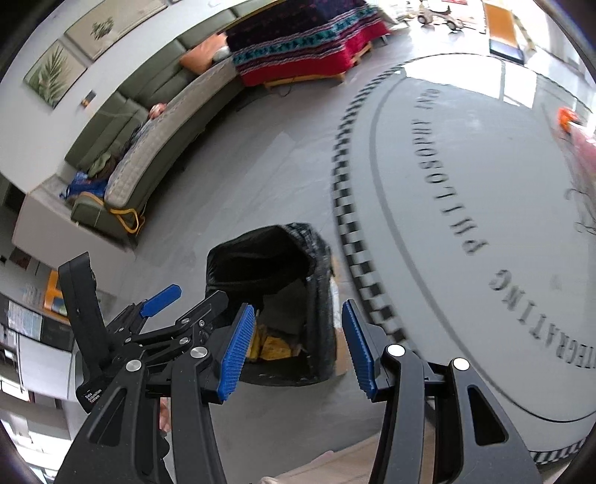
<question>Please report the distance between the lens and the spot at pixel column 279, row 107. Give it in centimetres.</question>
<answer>128.5</answer>
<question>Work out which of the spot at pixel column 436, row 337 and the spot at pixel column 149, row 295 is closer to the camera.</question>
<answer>spot at pixel column 436, row 337</answer>
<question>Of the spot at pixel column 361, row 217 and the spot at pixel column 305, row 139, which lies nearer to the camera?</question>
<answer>spot at pixel column 361, row 217</answer>
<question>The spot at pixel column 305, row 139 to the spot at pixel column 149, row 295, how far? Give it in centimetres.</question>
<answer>117.0</answer>
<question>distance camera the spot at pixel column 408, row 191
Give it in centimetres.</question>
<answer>22.7</answer>
